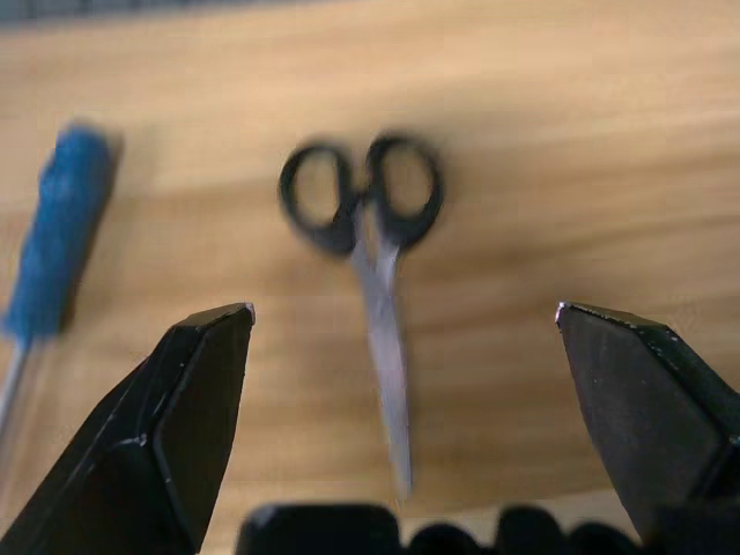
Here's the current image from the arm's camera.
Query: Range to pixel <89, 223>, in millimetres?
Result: Approximately 176 millimetres.
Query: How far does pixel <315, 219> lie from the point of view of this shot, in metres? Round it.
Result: I'd estimate 0.18 metres.
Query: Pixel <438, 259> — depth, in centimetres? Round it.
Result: 17 centimetres, roughly.
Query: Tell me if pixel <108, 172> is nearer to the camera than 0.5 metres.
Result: Yes.
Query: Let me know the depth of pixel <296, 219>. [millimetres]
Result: The camera is 175 millimetres from pixel <296, 219>.
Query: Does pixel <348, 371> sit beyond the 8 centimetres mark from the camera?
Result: Yes.
